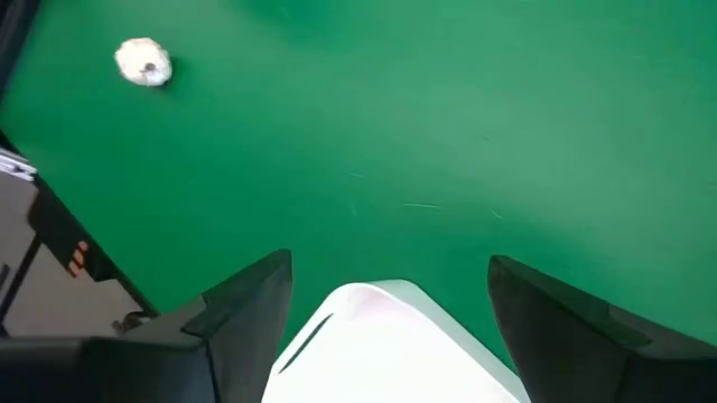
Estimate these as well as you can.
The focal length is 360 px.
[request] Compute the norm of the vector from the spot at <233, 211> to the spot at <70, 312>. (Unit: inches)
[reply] around 76.5 inches
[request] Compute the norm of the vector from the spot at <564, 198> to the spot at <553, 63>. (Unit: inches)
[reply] around 3.5 inches
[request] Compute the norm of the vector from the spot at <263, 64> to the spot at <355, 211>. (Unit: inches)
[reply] around 6.2 inches
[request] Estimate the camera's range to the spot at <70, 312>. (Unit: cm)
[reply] around 171.1 centimetres
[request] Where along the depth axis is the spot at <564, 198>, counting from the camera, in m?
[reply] around 0.234 metres
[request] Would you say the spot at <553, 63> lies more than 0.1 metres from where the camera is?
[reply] yep
